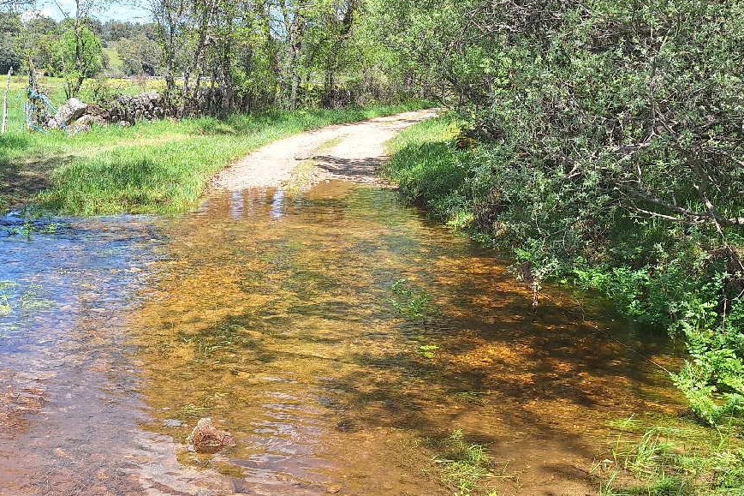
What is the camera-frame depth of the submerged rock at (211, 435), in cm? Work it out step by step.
Opposite edges: (189, 438), (233, 438)
Real span across the view ≈ 31.8 cm
Span in the image = 233 - 189 = 44 px
Focal length ≈ 720 px
Depth = focal length × real span / span in the image = 720 × 31.8 / 44 = 520.4 cm
